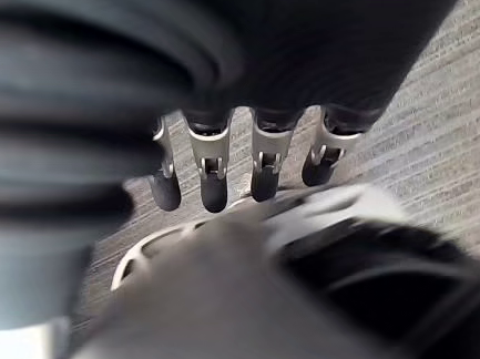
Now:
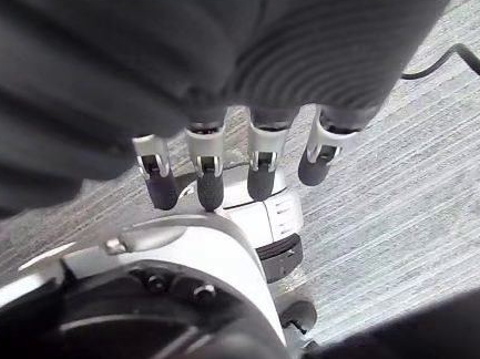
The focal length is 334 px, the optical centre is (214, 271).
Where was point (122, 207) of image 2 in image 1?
[148, 216]
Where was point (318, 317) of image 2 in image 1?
hidden
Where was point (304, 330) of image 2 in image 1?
hidden
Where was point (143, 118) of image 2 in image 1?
on the gripper
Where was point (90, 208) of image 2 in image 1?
hidden
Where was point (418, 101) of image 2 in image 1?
[449, 135]
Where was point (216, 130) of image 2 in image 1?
on the gripper
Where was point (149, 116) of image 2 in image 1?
on the gripper
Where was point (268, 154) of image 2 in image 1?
on the gripper
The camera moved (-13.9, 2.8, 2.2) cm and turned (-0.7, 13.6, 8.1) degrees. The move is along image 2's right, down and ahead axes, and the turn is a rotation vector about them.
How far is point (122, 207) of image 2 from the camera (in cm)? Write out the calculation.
Same point in image 1: (148, 216)
Lens distortion: small
Corrected for the turn = (148, 216) rotated by (0.7, -13.6, -8.1) degrees = (52, 224)
Parallax in x = 52 - 122 = -70 px
Pixels from centre = 52 - 214 = -162 px
Depth = (focal length · move right - pixels from centre · move ahead) / parallax = (334 · (-13.9) - (-162) · 2.2) / (-70) = (-4642.6 - (-356.4)) / (-70) = -4286.2 / (-70) = 61.2 cm
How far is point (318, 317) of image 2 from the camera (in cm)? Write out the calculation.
Same point in image 1: hidden, so can't triangulate
Estimated depth ≈ 65.6 cm
